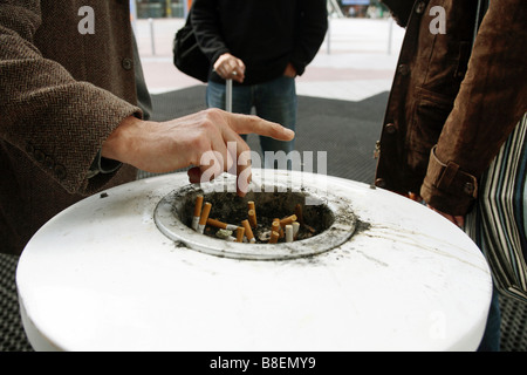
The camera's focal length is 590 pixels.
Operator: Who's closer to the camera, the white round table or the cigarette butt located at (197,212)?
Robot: The white round table
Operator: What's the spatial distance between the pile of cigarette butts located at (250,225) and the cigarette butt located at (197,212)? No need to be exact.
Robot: Approximately 7 cm
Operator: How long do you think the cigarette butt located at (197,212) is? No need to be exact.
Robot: Approximately 4 cm
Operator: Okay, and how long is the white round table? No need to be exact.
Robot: Approximately 39 cm
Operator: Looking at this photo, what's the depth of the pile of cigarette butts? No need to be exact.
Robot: Approximately 67 cm
